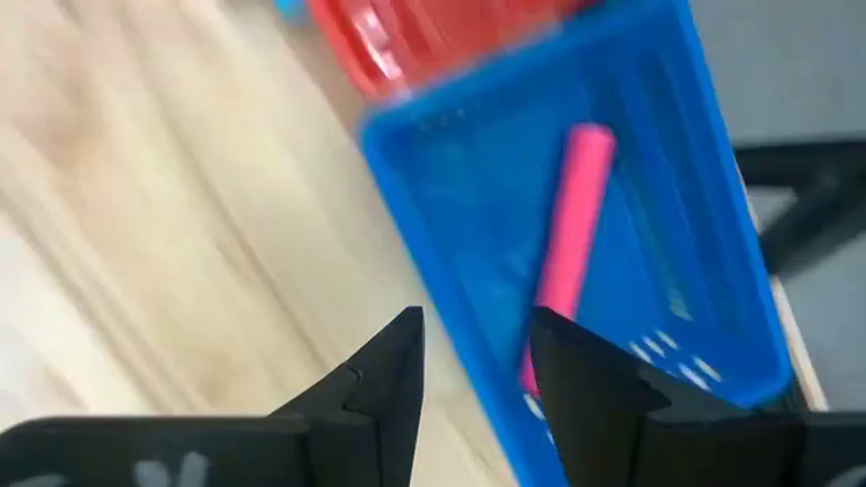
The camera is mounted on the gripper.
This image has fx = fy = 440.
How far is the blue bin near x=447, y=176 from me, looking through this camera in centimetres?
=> 19.3
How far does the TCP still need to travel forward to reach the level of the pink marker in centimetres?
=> 8.2
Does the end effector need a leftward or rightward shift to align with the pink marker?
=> right
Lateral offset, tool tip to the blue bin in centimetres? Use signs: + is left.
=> 0.5
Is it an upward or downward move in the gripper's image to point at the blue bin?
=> up
